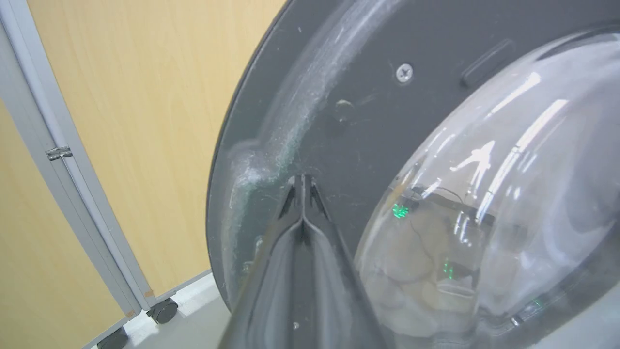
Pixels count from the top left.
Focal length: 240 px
| distance the spot at pixel (206,325) to the spot at pixel (182,334) (inches) | 2 |
| the spot at pixel (199,318) distance from lens (inches) | 25 |
| measured depth of the spot at pixel (206,325) (inches) | 24 |
| the spot at pixel (182,334) camera range (inches) | 23 |
| the spot at pixel (187,328) observed depth (inches) | 24 |
